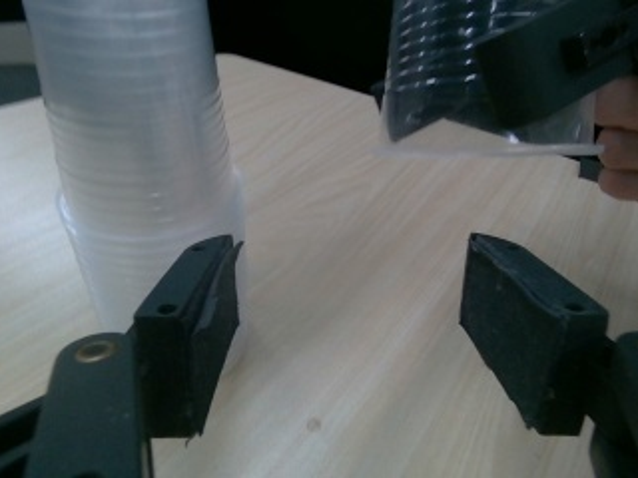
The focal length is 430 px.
1. Distance from camera to the held cup at <475, 74>: does it exceed 20 cm? Write 1 for yes and 0 for no.
0
2. Distance from camera to the spot at pixel <347, 160>: does it exceed 28 cm? Write 1 for yes and 0 for no.
1
3. Distance from camera to the spot at pixel <46, 251>: does it exceed 16 cm? Write 1 for yes and 0 for no.
1
